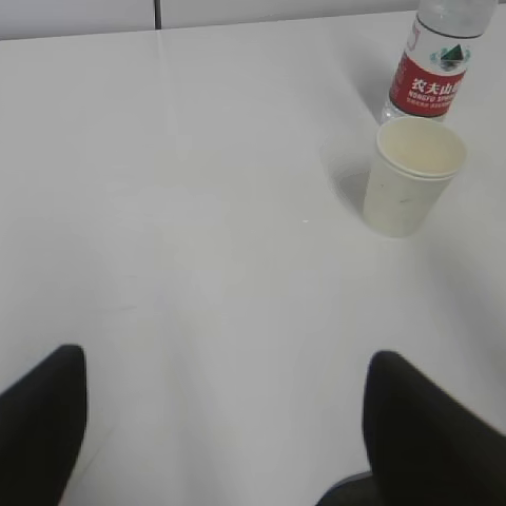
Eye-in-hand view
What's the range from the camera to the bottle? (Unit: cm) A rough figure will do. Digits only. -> 49
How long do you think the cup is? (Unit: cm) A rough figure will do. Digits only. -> 10
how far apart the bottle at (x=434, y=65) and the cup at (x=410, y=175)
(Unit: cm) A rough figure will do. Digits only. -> 15
